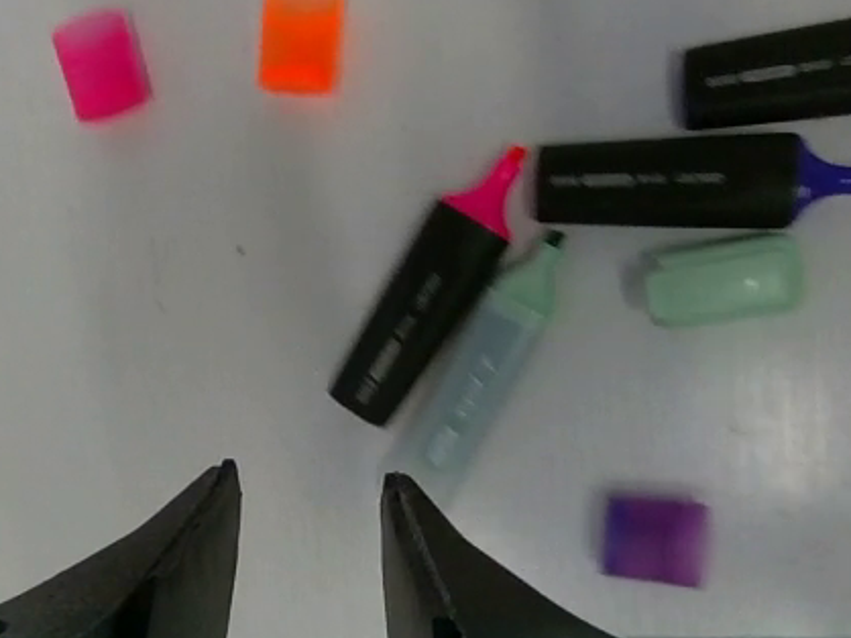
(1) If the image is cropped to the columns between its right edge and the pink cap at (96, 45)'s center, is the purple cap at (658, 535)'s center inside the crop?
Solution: Yes
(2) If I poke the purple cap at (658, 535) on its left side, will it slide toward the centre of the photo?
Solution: No
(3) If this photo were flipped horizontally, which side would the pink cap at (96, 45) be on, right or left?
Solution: Right
